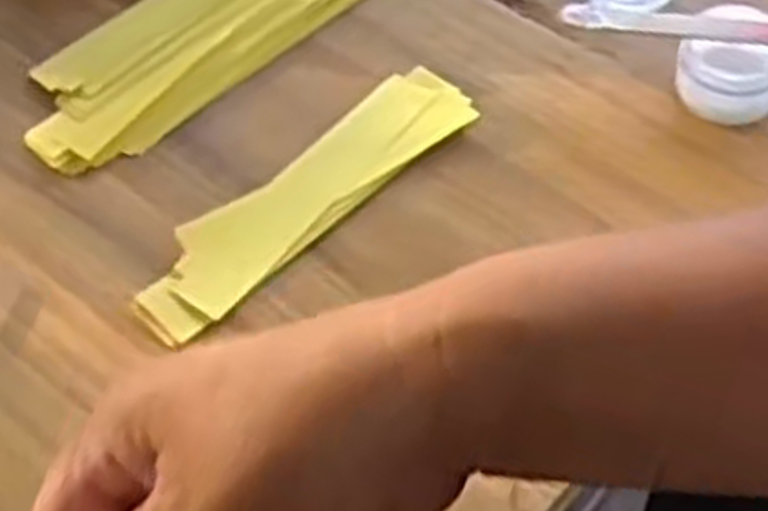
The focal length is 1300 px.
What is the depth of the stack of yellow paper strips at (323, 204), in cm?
44.2
